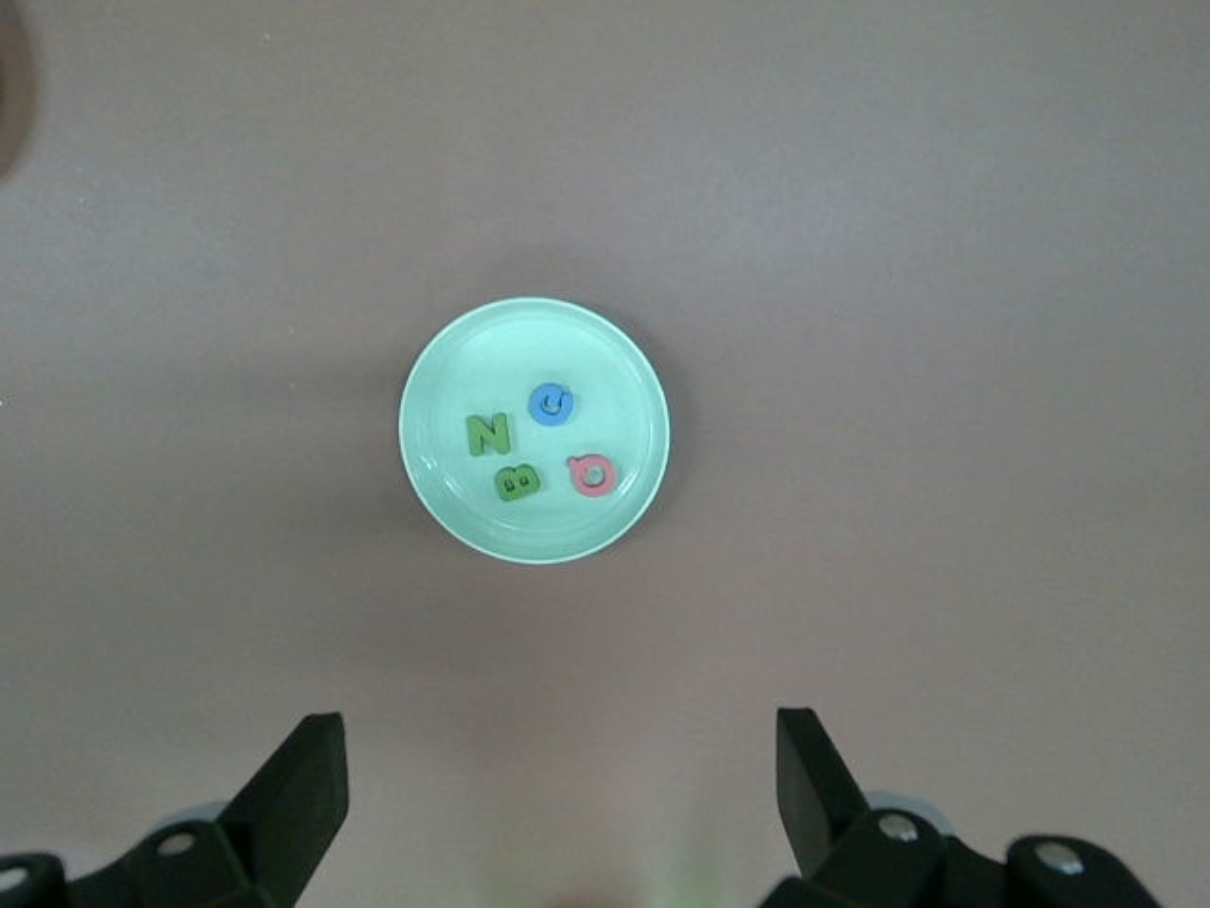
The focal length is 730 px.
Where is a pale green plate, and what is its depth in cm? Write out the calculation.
Pixel: (494, 471)
Opposite edges: (399, 431), (668, 431)
Apparent span = 668 − 399 = 269 px
Actual span ≈ 19.8 cm
Depth = focal length × actual span ÷ apparent span = 730 × 19.8 ÷ 269 = 53.7 cm
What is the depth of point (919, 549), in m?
0.569
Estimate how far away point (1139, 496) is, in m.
0.553
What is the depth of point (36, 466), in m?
0.583
